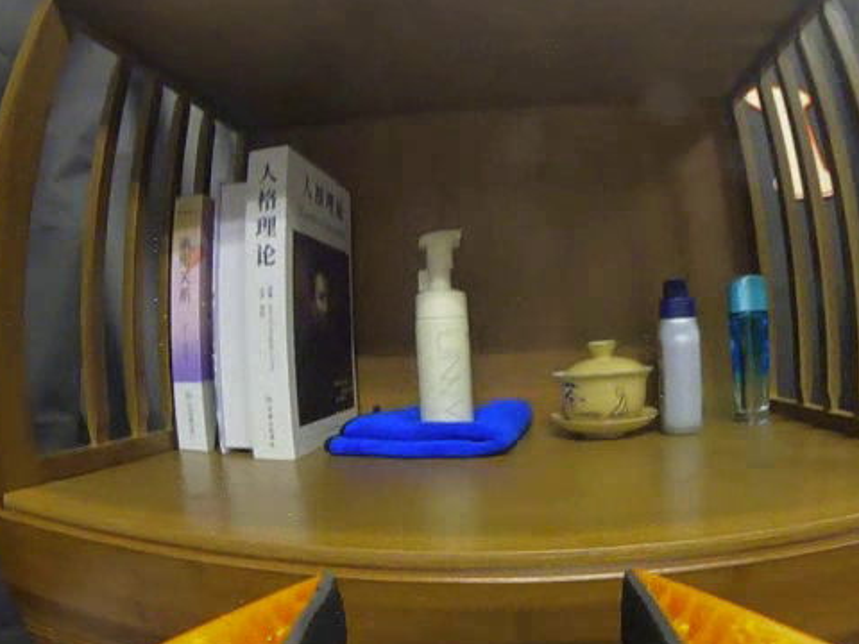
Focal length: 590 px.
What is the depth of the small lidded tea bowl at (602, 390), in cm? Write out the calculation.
Real span ≈ 7.0 cm
Edge pixels: (561, 389), (648, 389)
Span in the image = 648 − 561 = 87 px
Distance = focal length × real span / span in the image = 590 × 7.0 / 87 = 47.5 cm
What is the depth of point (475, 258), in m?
0.578
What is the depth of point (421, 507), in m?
0.286
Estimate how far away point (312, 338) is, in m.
0.460
